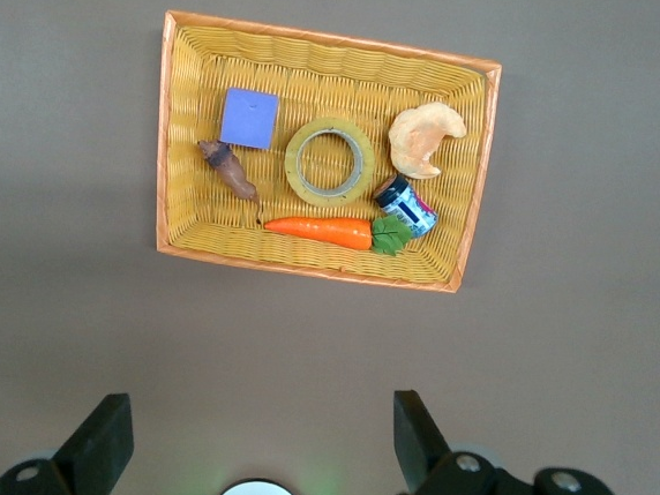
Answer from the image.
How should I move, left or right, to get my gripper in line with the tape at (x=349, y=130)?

right

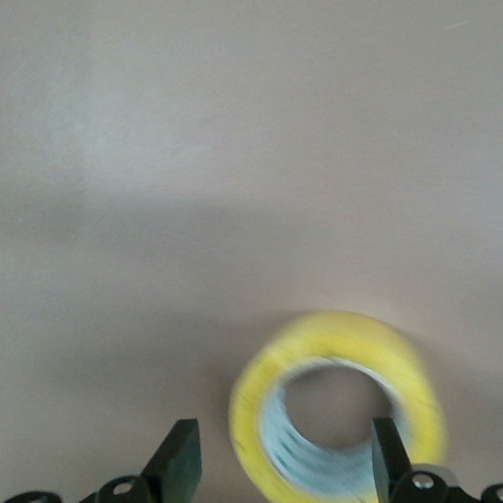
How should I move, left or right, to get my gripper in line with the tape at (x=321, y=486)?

right

